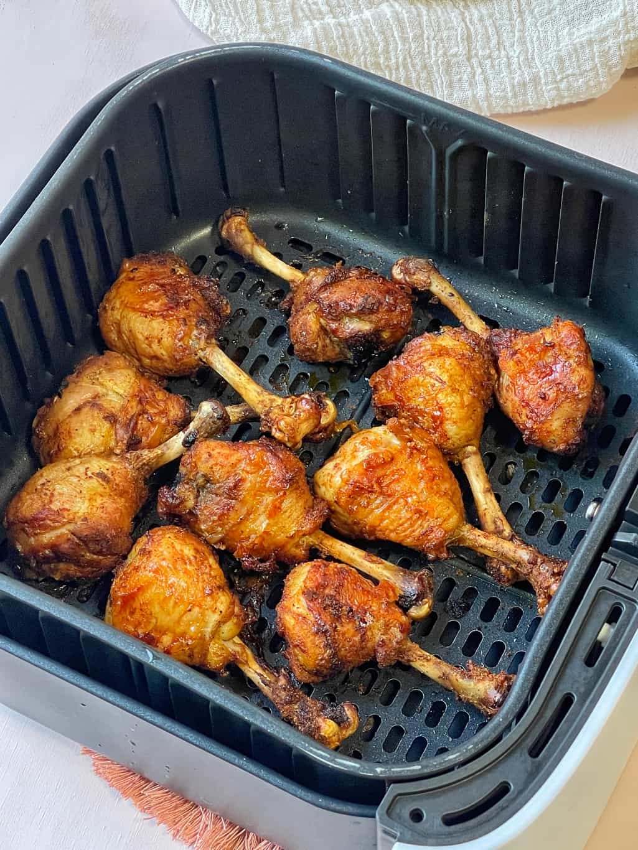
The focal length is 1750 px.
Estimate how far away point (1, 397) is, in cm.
67.5
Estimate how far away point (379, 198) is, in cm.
73.9
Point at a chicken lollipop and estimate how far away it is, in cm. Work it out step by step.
Position in the image: (269, 513)
Endpoints: (180, 467), (431, 595)
Span in the image = sqrt((431 - 180)**2 + (595 - 467)**2) = 282 px
True span ~ 10.3 cm
Distance from the camera = focal length * true span / span in the image = 1750 * 10.3 / 282 = 63.9 cm
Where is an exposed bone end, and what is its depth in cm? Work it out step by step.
Position in the image: (300, 419)
Endpoints: (261, 424), (336, 413)
Span in the image = sqrt((336 - 261)**2 + (424 - 413)**2) = 76 px
True span ~ 2.9 cm
Distance from the camera = focal length * true span / span in the image = 1750 * 2.9 / 76 = 66.8 cm
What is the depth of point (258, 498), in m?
0.642
